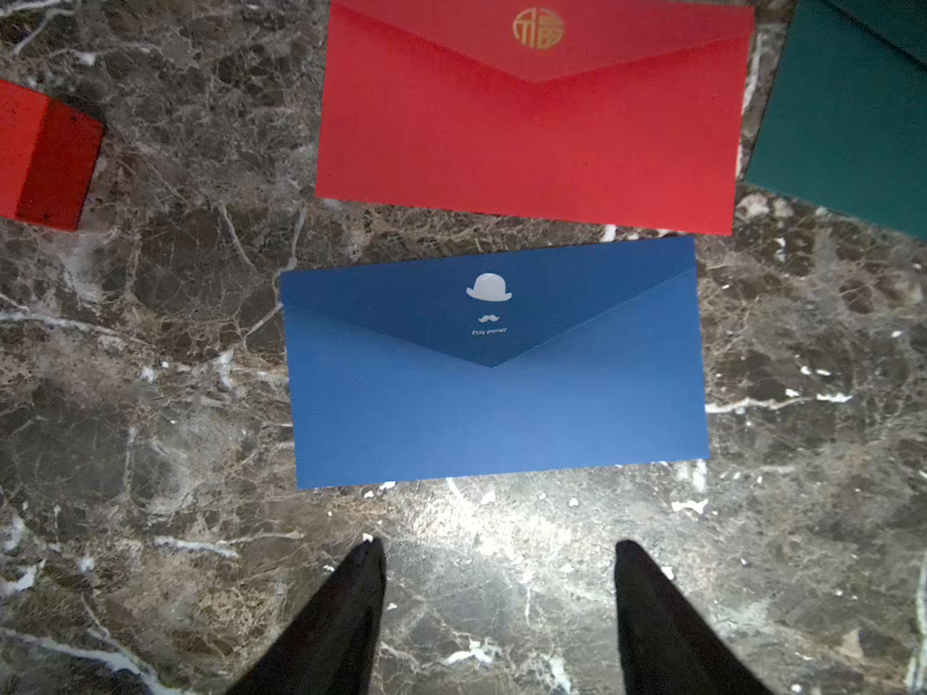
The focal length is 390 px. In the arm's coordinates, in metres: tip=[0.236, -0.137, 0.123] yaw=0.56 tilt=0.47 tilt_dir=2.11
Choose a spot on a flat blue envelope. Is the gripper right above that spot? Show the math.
Flat blue envelope: at (496, 409)
Going straight down, the gripper lands at: (487, 438)
Gap right in the image ≈ 0.005 m
Gap up in the image ≈ 0.015 m
Image right, in the arm's axes = (cos(yaw), sin(yaw)) = (cos(0.56), sin(0.56)) = (0.847, 0.531)
Image up, in the arm's axes = (-sin(yaw), cos(yaw)) = (-0.531, 0.847)
Move = gap right × image right + gap up × image up = 0.005 × (0.847, 0.531) + 0.015 × (-0.531, 0.847) = (-0.004, 0.015) m
Goal = tip + move = (0.236, -0.137) + (-0.004, 0.015) = (0.232, -0.122) m
Distance to move = √((-0.004)² + 0.015²) = 0.016 m
Lined up (within 0.02 m)? 0.016 < 0.02, so yes
